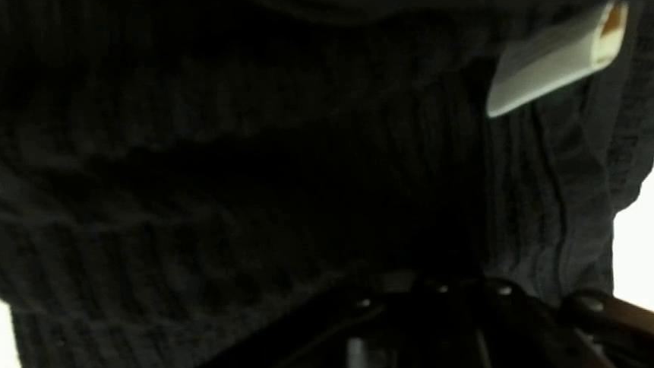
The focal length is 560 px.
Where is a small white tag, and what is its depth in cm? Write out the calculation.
Location: (573, 56)
Opposite edges: (544, 30), (568, 84)
Size in the image = sqrt((568 - 544)^2 + (84 - 30)^2) = 59 px
Physical size: about 1.4 cm
Depth = focal length * physical size / size in the image = 560 * 1.4 / 59 = 13.3 cm
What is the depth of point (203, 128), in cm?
11.3
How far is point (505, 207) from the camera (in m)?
0.146
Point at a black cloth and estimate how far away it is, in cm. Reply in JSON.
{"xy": [225, 115], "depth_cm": 11.2}
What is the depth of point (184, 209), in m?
0.120
